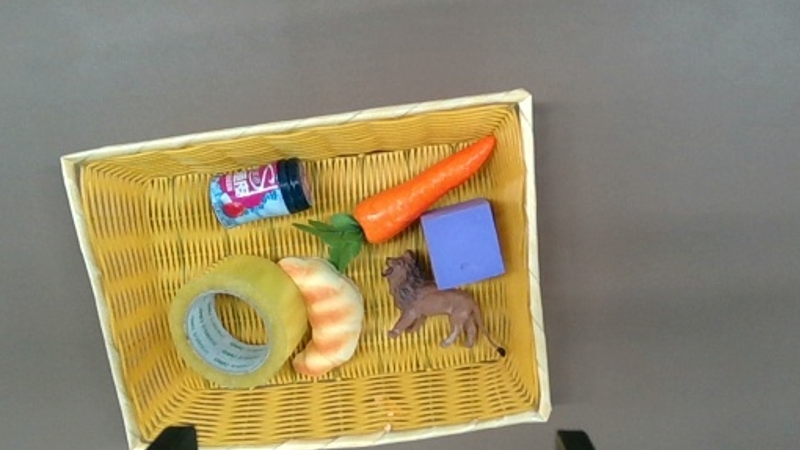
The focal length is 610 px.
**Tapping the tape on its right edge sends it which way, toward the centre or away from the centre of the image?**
away from the centre

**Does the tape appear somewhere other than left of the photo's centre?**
no

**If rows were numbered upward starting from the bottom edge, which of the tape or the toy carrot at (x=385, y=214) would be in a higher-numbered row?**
the toy carrot

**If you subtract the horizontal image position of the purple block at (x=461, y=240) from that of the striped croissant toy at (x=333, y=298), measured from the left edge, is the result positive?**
no

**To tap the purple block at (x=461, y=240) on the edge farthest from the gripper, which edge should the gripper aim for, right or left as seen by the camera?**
right

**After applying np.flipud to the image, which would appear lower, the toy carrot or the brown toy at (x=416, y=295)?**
the toy carrot

